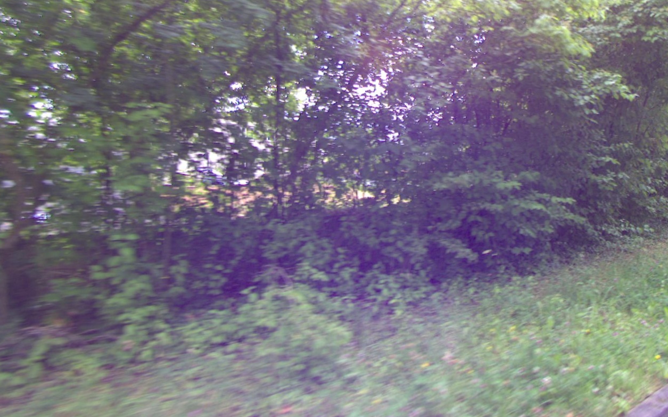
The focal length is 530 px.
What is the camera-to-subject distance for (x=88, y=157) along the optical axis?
15.0 feet

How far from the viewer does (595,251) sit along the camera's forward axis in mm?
7563

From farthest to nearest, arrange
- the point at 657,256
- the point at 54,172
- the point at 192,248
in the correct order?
the point at 657,256 > the point at 192,248 > the point at 54,172

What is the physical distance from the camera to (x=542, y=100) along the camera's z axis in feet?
19.5

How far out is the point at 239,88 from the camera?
5540 mm

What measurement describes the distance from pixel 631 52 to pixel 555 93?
6.74 ft

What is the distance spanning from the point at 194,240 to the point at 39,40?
2077 millimetres

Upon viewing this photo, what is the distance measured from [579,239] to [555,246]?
2.46ft

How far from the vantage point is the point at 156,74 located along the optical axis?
4.31 meters

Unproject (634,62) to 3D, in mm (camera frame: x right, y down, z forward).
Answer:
(4245, -1976, 7046)

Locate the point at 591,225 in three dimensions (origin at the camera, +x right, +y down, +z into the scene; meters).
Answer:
(3.66, 0.24, 7.31)

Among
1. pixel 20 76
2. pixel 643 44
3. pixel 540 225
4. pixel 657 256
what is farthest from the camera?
pixel 657 256

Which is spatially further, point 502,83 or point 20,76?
point 502,83

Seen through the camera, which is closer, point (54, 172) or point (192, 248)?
point (54, 172)

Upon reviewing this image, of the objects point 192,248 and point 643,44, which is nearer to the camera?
point 192,248

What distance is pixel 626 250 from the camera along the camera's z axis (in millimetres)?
7666

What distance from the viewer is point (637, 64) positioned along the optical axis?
7.02m

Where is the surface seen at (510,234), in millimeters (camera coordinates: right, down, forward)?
(2281, 326, 6715)

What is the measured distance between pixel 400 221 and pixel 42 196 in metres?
3.24

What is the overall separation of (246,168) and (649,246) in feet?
21.1

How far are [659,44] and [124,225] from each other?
21.8ft

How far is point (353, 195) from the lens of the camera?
618 centimetres

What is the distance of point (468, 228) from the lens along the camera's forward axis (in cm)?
741
